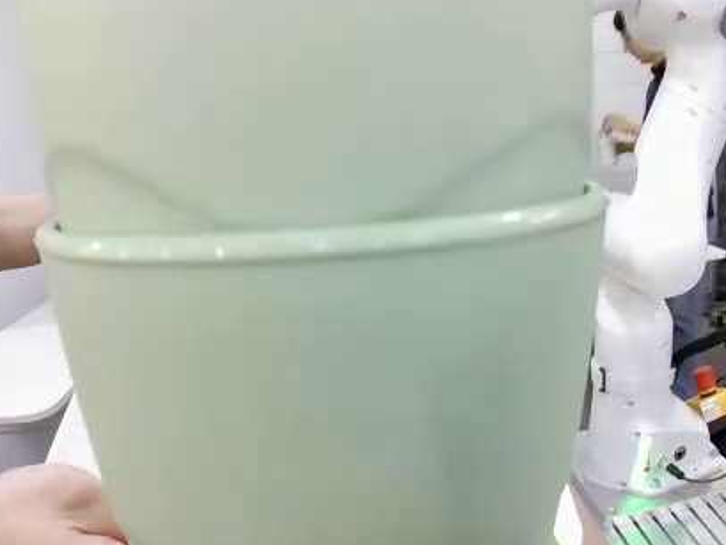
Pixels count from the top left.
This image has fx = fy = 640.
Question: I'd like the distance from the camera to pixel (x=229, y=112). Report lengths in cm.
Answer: 6 cm

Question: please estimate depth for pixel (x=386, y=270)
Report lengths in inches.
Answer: 2 in

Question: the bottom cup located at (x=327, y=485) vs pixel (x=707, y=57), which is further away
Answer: pixel (x=707, y=57)

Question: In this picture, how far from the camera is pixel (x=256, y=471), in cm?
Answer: 6 cm

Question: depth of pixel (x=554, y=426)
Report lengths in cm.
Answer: 8 cm

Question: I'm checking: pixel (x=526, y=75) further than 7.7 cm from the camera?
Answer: nope

